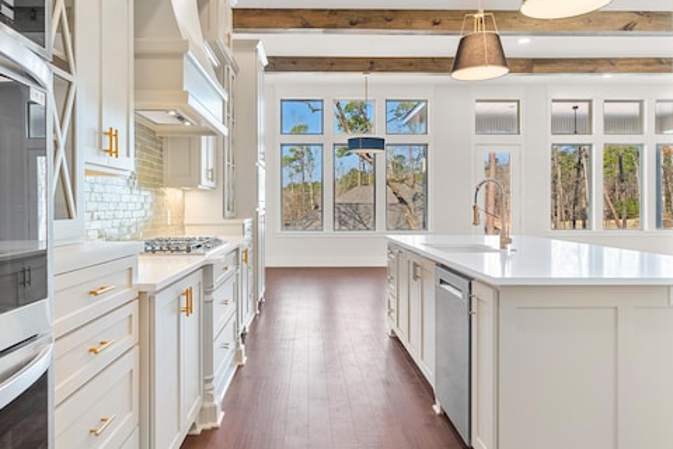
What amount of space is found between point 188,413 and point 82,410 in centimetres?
105

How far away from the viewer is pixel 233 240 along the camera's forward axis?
366 centimetres

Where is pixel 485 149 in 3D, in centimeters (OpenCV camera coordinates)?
(275, -139, 892)

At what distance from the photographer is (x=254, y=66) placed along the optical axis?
4.98 metres

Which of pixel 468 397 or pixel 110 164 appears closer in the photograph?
pixel 110 164

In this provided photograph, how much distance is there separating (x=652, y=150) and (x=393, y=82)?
4954 mm

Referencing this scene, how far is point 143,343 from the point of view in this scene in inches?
69.3

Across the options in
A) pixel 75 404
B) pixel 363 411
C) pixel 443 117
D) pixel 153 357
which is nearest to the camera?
pixel 75 404

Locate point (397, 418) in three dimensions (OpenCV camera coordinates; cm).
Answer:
(33, 107, 273)

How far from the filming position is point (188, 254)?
2598 millimetres

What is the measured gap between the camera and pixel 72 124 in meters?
1.56

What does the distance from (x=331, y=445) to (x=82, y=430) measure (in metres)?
1.38

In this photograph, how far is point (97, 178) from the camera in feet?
7.92

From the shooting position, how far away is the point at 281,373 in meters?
3.39

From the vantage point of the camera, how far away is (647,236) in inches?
356

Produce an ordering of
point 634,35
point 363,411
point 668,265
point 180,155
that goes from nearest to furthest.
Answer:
point 668,265 < point 363,411 < point 180,155 < point 634,35

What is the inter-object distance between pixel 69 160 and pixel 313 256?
7.41 meters

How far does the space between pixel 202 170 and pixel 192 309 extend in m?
1.51

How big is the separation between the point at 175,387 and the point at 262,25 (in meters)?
4.31

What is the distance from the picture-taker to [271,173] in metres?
8.74

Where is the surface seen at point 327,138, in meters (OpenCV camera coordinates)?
(-0.17, -1.59, 8.80)

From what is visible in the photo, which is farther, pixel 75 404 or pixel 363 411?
pixel 363 411

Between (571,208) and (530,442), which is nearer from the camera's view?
(530,442)
